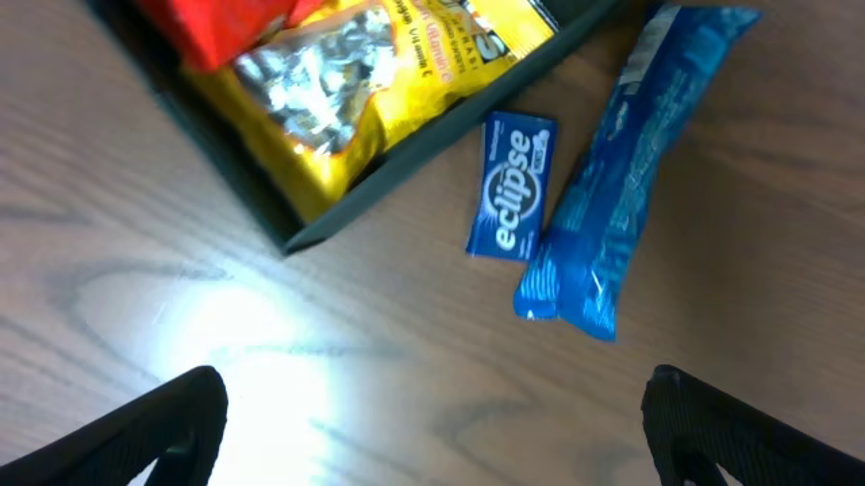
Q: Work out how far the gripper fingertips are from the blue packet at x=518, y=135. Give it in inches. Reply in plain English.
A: It's 6.6 in.
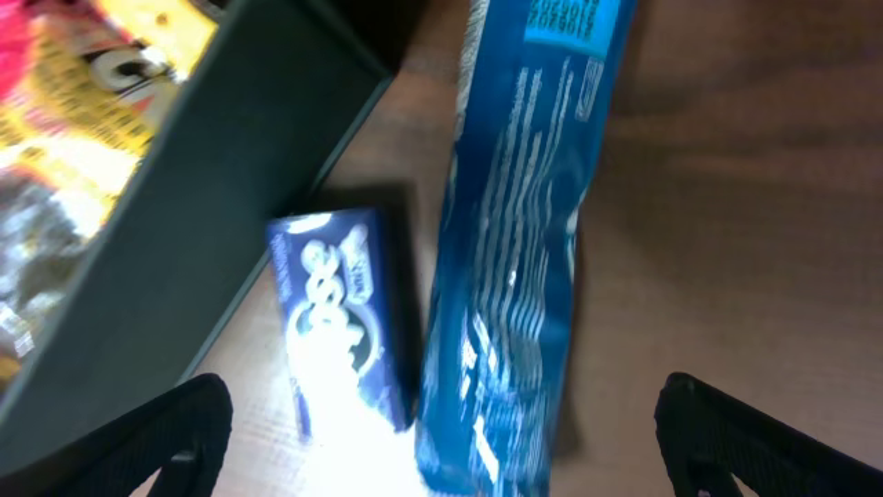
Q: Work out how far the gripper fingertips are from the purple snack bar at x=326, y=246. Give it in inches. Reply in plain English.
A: It's 2.7 in.
